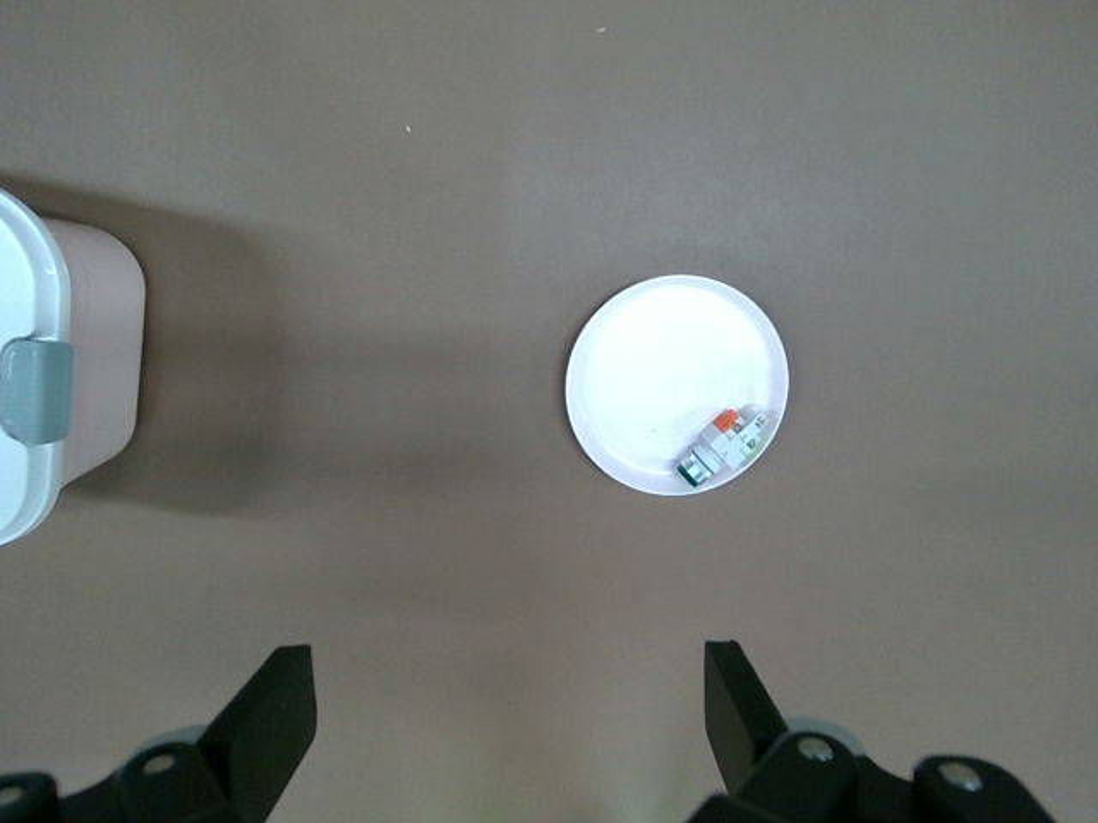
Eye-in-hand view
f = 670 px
What would you say the width of the plate located at (680, 350) is? ~0.186 m
